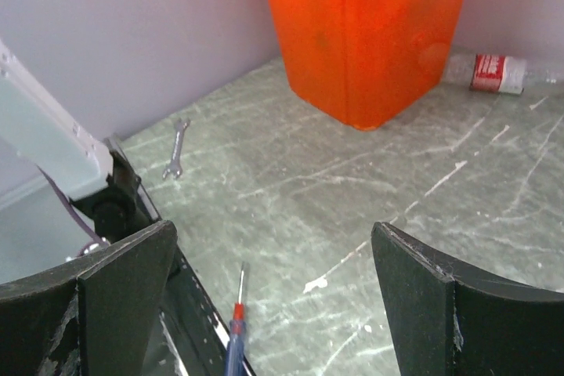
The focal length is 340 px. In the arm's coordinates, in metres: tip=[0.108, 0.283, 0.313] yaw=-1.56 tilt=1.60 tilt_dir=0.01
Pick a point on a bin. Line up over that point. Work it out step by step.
Bin: at (364, 47)
Where the gripper would land: below the picture
Offset right in the picture ≈ 0.090 m
Offset up in the picture ≈ 0.380 m
Picture right, in the arm's axes = (cos(yaw), sin(yaw)) = (cos(-1.56), sin(-1.56)) = (0.011, -1.000)
Picture up, in the arm's axes = (-sin(yaw), cos(yaw)) = (1.000, 0.011)
Move = offset right × picture right + offset up × picture up = 0.090 × (0.011, -1.000) + 0.380 × (1.000, 0.011) = (0.381, -0.086) m
Goal = tip + move = (0.108, 0.283) + (0.381, -0.086) = (0.489, 0.197) m
Length of the move = √(0.381² + (-0.086)²) = 0.391 m
Lined up already (within 0.02 m)? 0.391 ≥ 0.02, so no
